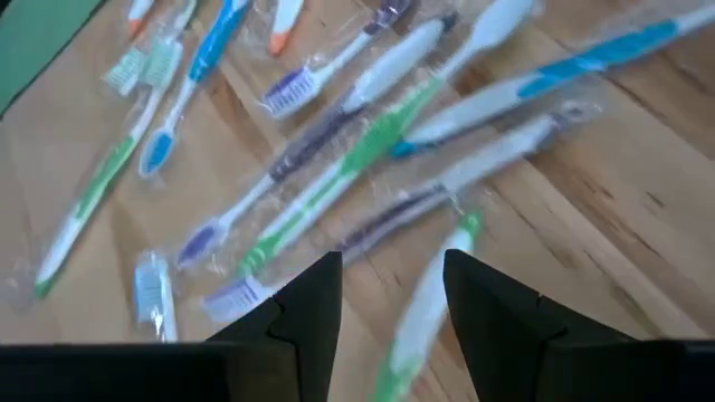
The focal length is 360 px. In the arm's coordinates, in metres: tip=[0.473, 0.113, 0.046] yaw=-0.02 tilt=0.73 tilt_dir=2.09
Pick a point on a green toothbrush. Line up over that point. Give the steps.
Green toothbrush: pixel (416, 307)
Going straight down, the gripper lands at: (435, 270)
Offset right in the image ~ -0.009 m
Offset up in the image ~ -0.015 m
Image right, in the arm's axes = (cos(yaw), sin(yaw)) = (cos(-0.02), sin(-0.02)) = (1.000, -0.020)
Image up, in the arm's axes = (-sin(yaw), cos(yaw)) = (0.020, 1.000)
Move = offset right * image right + offset up * image up = -0.009 * (1.000, -0.020) + (-0.015) * (0.020, 1.000) = (-0.009, -0.015) m
Goal = tip + move = (0.473, 0.113) + (-0.009, -0.015) = (0.464, 0.098) m
Length of the move = sqrt((-0.009)**2 + (-0.015)**2) = 0.017 m
Lined up to begin with (within 0.02 m)? 0.017 < 0.02, so yes
